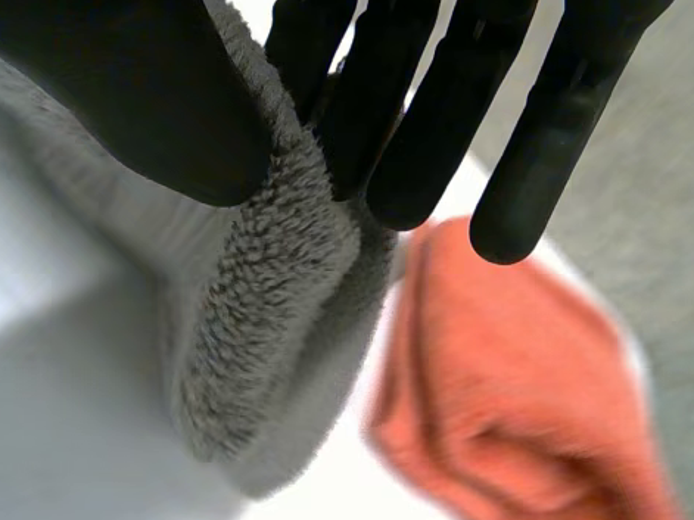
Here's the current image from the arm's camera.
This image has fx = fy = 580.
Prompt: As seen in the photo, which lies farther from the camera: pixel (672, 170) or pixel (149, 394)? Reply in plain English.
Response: It would be pixel (672, 170).

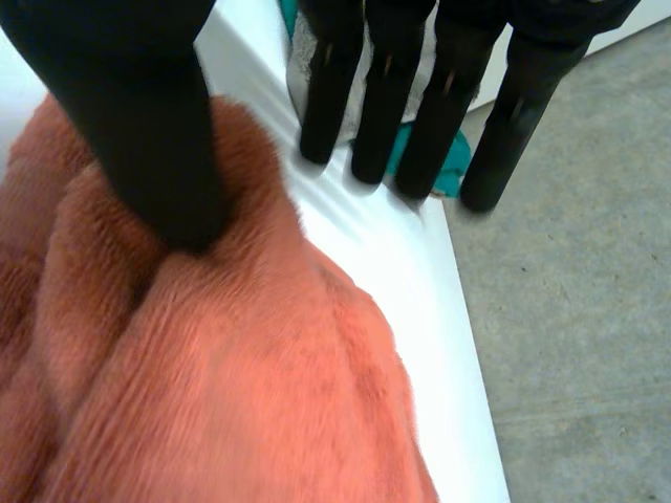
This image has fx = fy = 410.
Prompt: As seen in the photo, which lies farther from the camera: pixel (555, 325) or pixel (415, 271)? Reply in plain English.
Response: It would be pixel (555, 325).

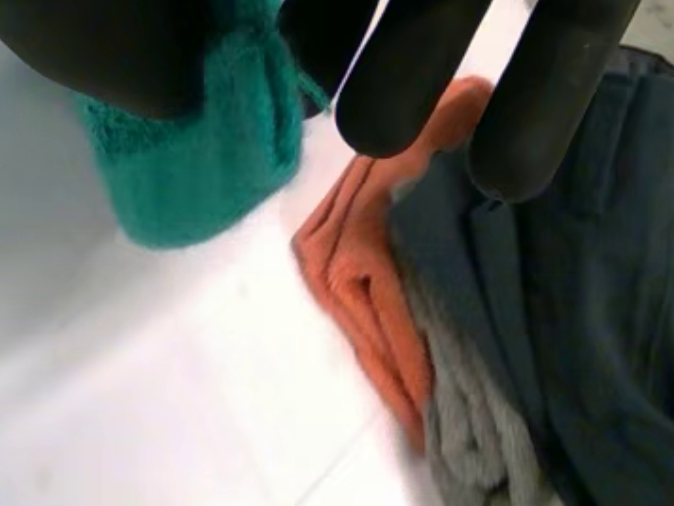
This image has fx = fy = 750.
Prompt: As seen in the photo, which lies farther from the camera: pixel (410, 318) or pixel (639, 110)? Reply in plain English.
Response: It would be pixel (410, 318).

